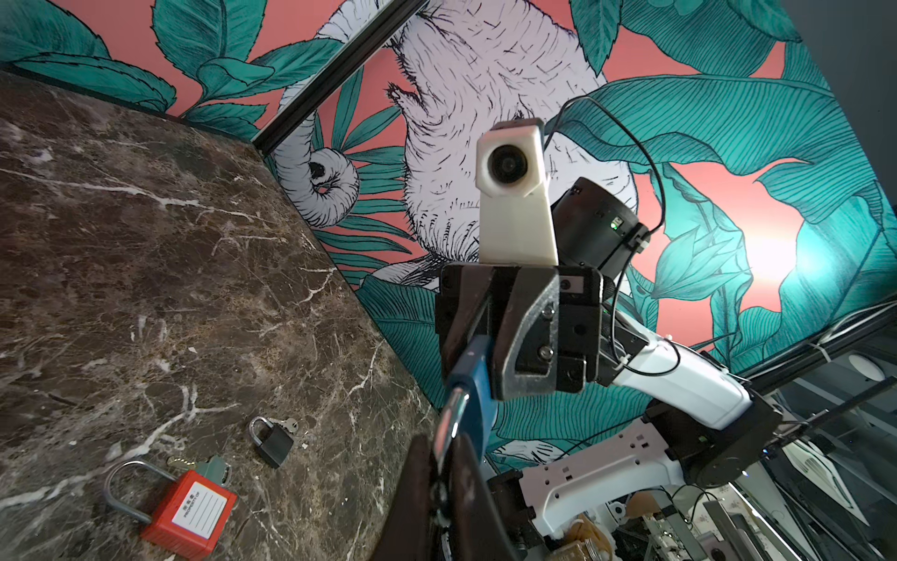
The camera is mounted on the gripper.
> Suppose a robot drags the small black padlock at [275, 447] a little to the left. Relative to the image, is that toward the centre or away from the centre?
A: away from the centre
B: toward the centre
A
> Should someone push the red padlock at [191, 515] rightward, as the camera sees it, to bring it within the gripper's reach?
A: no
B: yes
B
